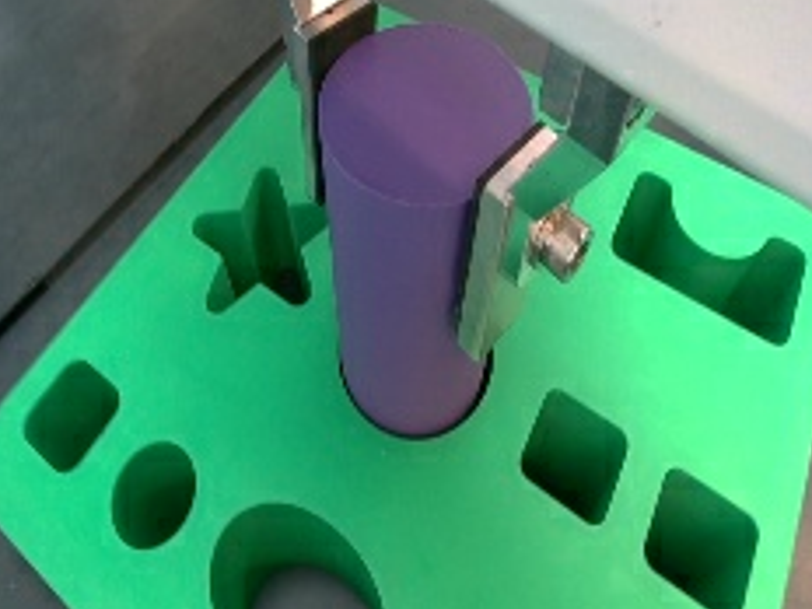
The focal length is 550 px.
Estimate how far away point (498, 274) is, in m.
0.119
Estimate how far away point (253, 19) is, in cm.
32.1
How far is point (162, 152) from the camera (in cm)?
29.6
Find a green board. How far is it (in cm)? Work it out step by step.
Pixel: (145, 393)
Edge pixels: (11, 394), (797, 515)
Size in pixels = √((797 - 11)² + (515 - 394)²) = 795 px
Real size ≈ 25.1 cm
Distance from the camera = focal length × real size / size in pixels = 550 × 25.1 / 795 = 17.4 cm
